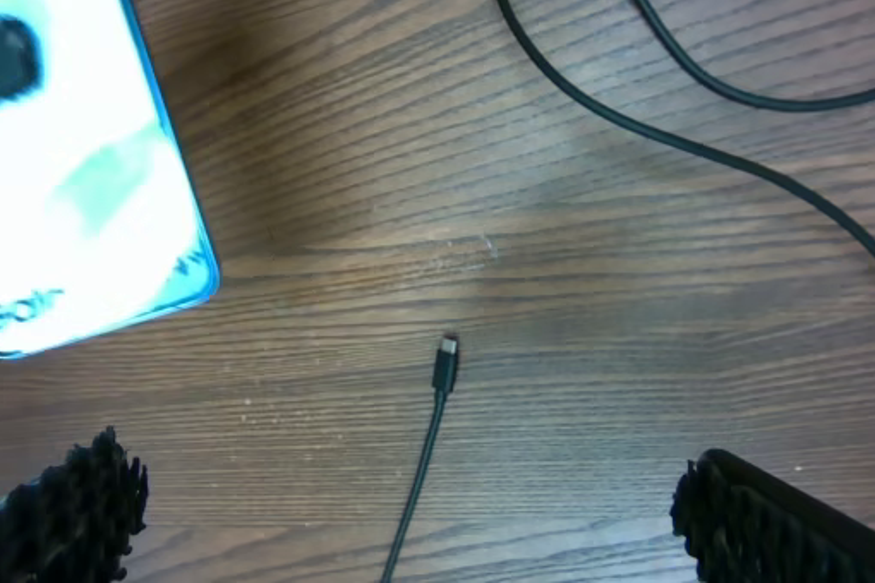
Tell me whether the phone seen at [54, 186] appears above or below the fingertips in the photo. above
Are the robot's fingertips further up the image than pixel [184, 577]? yes
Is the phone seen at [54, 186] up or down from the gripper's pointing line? up
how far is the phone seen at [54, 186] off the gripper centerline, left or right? 10.8 centimetres left
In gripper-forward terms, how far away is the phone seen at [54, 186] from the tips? roughly 8.4 centimetres
